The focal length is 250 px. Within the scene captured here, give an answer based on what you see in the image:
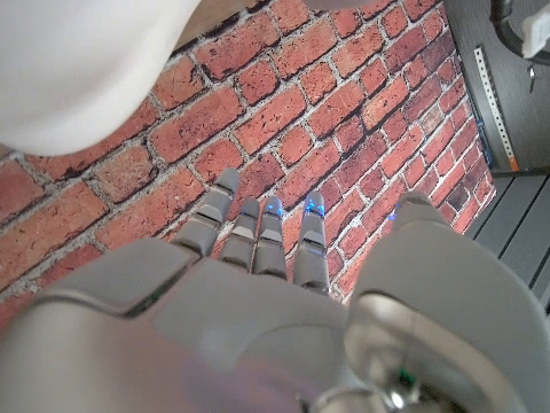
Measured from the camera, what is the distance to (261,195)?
1.777ft

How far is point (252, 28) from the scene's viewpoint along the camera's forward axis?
0.526 m

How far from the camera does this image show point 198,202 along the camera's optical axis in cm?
50.1

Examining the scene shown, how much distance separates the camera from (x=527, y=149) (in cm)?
162.4

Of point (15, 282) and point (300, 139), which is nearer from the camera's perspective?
point (15, 282)

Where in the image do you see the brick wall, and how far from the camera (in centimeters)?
[305, 103], 57.3 centimeters

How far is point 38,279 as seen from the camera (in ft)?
1.376

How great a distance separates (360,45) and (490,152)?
189.6cm

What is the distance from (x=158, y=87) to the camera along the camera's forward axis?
0.471 meters

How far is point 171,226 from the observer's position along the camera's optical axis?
48.7 cm

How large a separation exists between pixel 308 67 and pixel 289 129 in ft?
0.455

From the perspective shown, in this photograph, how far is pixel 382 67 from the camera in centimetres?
65.1

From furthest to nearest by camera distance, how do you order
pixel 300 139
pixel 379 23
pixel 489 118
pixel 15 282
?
pixel 489 118, pixel 379 23, pixel 300 139, pixel 15 282

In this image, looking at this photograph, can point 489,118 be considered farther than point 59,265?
Yes

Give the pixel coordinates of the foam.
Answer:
(53, 69)

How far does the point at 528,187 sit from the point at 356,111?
1.786 m

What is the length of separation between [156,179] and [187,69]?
192 mm

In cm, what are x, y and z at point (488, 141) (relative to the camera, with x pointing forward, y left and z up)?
(181.0, -163.1, 45.6)

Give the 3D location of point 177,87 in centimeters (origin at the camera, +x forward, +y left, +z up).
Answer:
(48.1, 17.2, 19.5)
